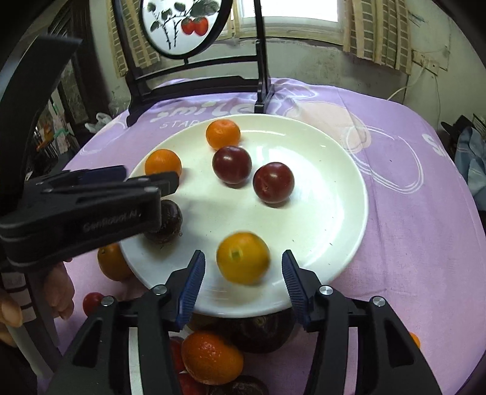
Query: What's the actual width across the cherry tomato at pixel [231, 162]?
Result: 41 mm
Query: distance camera the cherry tomato at pixel [231, 162]
Result: 181 mm
Query: I'd like the distance from the camera to the white oval plate.
Result: 162 mm
